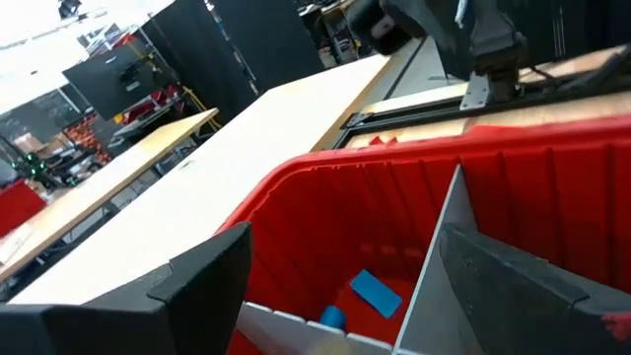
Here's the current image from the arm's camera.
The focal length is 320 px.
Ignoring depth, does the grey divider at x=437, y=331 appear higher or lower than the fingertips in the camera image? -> lower
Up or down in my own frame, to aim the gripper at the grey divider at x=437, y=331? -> down
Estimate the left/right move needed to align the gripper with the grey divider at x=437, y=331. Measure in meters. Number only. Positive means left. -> -0.068
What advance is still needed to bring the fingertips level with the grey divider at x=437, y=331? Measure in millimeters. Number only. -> 66
